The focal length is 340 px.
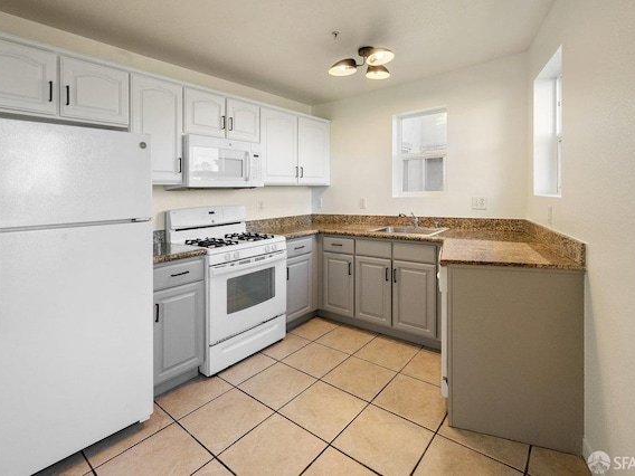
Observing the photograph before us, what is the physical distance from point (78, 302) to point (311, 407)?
134 centimetres

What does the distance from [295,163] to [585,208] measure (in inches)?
101

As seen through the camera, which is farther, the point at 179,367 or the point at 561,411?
the point at 179,367

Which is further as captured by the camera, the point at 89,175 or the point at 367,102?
the point at 367,102

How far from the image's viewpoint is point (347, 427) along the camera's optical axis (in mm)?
1822

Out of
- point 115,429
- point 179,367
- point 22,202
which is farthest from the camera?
point 179,367

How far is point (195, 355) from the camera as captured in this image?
7.55ft

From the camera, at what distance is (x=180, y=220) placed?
277 centimetres

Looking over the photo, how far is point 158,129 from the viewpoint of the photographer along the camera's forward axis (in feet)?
7.95

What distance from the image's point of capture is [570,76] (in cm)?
170

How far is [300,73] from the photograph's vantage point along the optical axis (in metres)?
3.08

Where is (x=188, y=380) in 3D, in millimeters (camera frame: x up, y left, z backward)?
(-974, 880, -2335)

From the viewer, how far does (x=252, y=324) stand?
265cm

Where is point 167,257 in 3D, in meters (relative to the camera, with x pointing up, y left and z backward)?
(-0.12, 0.92, -2.10)

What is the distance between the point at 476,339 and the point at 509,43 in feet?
7.30

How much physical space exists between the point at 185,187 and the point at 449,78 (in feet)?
8.26

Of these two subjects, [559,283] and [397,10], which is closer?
[559,283]

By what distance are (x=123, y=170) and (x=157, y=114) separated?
0.87 meters

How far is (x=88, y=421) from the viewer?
1.65 m

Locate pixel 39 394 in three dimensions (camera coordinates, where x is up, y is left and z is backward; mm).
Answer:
(-686, 1211, -1505)

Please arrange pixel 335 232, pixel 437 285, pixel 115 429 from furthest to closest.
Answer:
1. pixel 335 232
2. pixel 437 285
3. pixel 115 429

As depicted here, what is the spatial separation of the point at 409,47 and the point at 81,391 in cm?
298

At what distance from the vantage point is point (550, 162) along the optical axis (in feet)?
7.95
